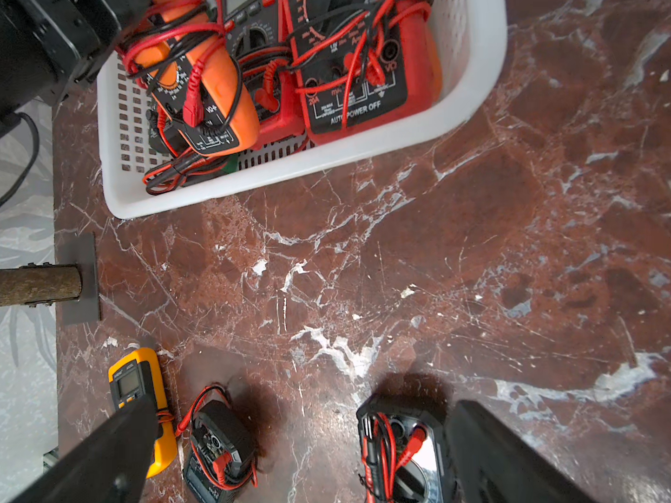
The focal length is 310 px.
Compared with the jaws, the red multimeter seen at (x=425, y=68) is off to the right.
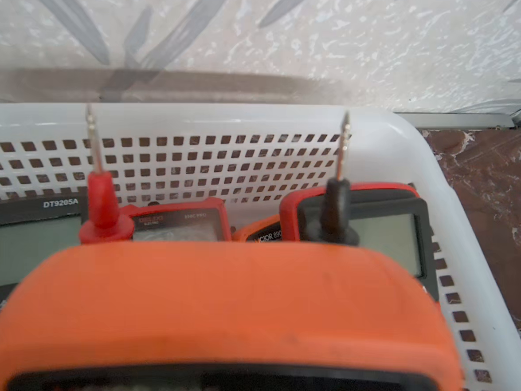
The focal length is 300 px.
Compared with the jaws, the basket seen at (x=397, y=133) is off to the right.
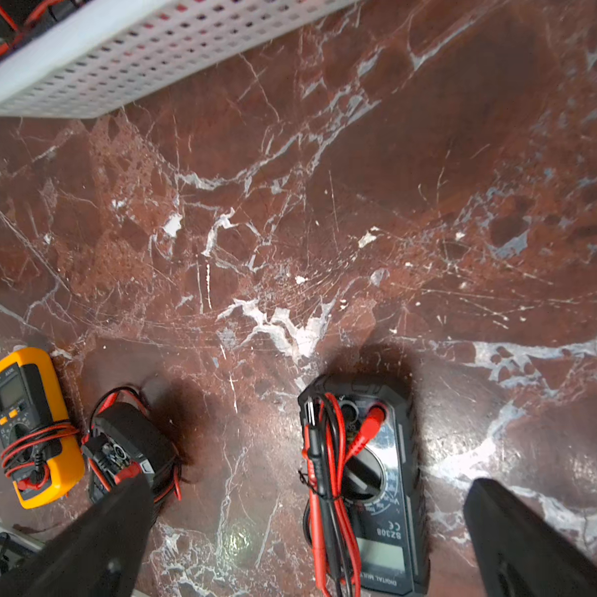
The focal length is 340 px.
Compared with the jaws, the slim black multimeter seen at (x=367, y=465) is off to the right.
